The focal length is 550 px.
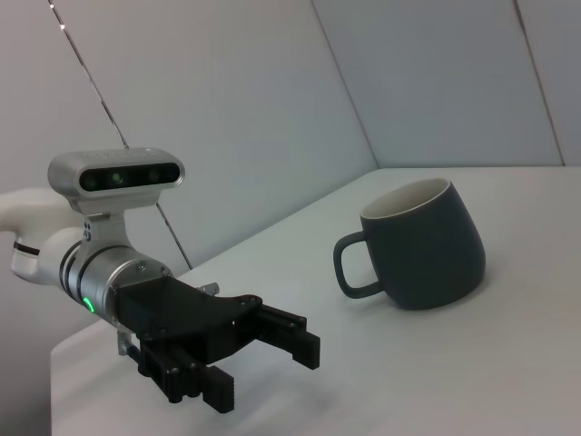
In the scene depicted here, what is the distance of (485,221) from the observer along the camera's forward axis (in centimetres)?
59.0

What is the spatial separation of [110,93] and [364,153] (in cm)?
44.0

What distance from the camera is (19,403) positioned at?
798mm

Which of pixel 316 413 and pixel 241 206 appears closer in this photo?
pixel 316 413

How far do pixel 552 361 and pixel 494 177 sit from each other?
0.403 m

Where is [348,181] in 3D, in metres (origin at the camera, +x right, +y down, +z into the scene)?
(0.093, -0.068, 0.982)

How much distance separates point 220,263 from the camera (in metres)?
0.841

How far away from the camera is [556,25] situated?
0.559 metres

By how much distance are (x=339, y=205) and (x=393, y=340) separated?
452 millimetres

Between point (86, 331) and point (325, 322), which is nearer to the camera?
point (325, 322)

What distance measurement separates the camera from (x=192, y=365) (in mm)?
312

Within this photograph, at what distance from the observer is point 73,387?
2.021 feet

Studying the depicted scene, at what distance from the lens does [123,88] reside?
80.5cm

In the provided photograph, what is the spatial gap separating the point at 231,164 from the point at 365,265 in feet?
1.186

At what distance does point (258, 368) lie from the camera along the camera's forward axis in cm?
48.4

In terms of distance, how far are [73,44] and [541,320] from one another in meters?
0.692

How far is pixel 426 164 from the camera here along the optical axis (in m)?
0.861

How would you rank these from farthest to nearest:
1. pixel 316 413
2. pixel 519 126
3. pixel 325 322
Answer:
pixel 519 126 → pixel 325 322 → pixel 316 413

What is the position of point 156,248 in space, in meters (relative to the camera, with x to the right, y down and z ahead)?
(-0.216, 0.045, 0.853)

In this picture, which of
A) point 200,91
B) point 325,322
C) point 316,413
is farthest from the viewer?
point 200,91

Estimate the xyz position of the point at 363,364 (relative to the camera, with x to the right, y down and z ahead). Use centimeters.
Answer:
(5.2, 11.2, 42.4)

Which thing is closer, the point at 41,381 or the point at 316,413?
the point at 316,413

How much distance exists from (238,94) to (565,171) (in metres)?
0.489
